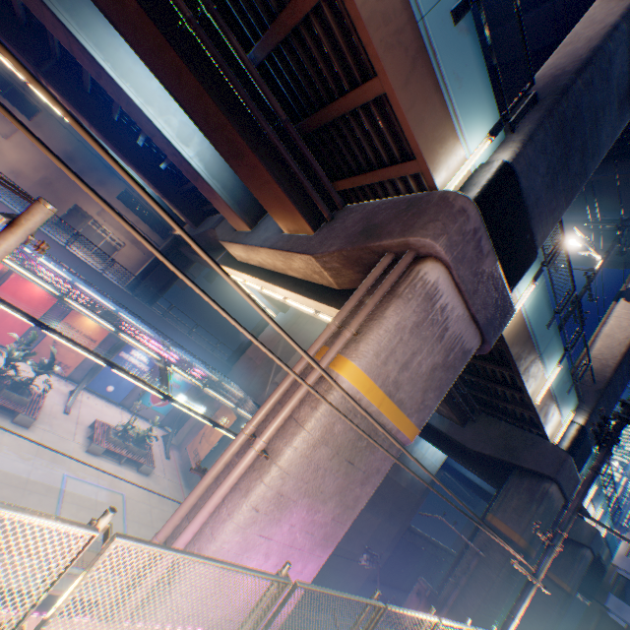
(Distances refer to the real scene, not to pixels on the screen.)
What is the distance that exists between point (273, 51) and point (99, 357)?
1029 cm

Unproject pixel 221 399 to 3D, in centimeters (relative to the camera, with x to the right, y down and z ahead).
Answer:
(-495, 448, 1677)

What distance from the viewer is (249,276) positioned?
14.8 m

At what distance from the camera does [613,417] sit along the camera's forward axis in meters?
8.70

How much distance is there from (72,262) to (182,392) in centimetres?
1229

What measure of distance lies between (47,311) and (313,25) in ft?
75.2

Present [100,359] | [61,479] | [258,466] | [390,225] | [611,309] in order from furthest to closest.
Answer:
[611,309] > [61,479] > [100,359] > [390,225] > [258,466]

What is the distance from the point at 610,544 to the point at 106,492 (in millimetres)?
43469

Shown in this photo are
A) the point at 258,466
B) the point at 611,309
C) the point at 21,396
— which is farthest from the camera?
the point at 611,309

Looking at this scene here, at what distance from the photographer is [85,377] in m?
21.1

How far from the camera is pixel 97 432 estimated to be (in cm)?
1819

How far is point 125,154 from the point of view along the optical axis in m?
20.0

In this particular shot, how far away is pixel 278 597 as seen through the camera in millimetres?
3859

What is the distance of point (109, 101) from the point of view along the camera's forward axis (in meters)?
18.4

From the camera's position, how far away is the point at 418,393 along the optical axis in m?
7.14

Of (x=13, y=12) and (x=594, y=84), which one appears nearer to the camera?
(x=594, y=84)

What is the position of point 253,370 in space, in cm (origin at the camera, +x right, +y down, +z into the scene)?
(-506, 458, 2592)

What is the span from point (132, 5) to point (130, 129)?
16360 mm

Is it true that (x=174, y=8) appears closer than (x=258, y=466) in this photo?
No

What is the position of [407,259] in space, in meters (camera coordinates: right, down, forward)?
(1.93, -1.17, 6.61)

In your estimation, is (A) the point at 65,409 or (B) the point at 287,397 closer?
(B) the point at 287,397

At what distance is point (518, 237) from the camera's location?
25.5 ft

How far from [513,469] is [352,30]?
18.1m
